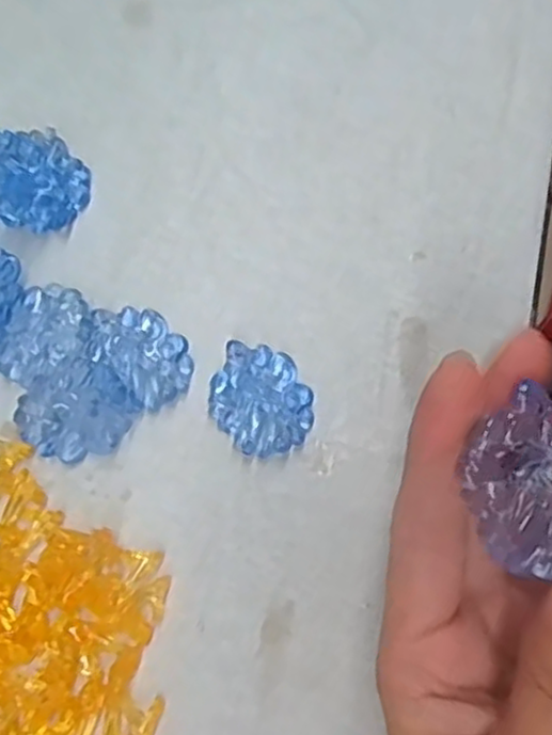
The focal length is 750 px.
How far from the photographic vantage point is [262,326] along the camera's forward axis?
9.75 inches

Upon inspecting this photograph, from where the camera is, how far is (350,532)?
22.6cm

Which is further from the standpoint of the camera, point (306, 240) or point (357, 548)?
point (306, 240)

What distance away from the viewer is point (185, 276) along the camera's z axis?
25.4 cm

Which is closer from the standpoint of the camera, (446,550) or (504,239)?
(446,550)

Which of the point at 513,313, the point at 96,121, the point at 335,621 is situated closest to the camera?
the point at 335,621

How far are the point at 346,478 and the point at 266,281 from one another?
0.072 m

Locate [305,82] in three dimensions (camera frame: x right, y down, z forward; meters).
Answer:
(0.011, -0.102, 0.273)

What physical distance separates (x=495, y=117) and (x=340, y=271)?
3.12 inches

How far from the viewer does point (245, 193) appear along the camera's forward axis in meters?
0.263

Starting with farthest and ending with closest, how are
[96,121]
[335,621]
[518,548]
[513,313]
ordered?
[96,121] > [513,313] > [335,621] > [518,548]

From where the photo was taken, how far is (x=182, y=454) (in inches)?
9.24

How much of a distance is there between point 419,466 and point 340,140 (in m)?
0.149

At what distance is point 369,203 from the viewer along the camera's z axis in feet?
0.852

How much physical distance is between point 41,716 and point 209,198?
17.1cm

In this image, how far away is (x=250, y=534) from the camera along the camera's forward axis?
0.227m

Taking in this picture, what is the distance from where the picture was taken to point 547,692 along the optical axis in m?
0.142

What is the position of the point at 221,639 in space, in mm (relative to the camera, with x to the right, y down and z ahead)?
(-16, 80, 217)

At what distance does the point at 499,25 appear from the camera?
277 millimetres

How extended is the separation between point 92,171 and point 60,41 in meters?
0.056

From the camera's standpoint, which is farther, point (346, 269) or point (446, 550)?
point (346, 269)

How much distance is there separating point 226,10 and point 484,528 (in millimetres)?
221

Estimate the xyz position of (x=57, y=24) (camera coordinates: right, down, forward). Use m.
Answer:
(-0.081, -0.127, 0.285)
